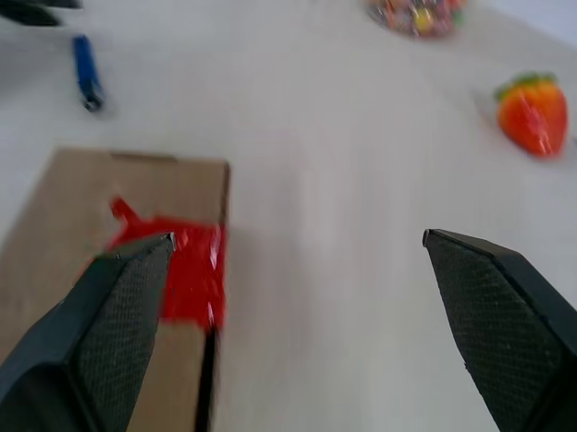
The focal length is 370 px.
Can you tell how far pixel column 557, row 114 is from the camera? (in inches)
About 13.6 in.
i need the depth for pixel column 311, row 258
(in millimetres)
About 244 mm.
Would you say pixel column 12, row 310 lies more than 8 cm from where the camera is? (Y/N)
Y.
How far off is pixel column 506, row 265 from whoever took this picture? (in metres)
About 0.072 m.
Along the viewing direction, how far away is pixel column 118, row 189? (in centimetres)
About 18.4 cm.
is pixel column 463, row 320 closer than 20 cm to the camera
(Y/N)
Y.
